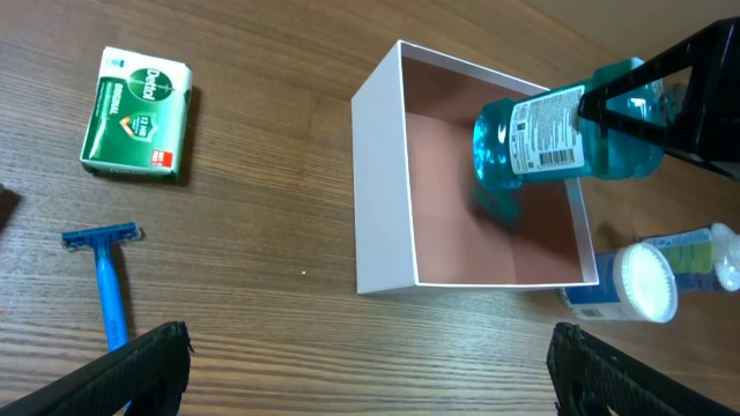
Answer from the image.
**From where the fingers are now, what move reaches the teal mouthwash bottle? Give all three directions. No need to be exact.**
right: 14 cm, then up: 1 cm, then forward: 19 cm

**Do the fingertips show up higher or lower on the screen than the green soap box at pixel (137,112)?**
lower

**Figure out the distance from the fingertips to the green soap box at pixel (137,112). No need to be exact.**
24 cm

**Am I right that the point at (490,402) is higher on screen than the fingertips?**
no

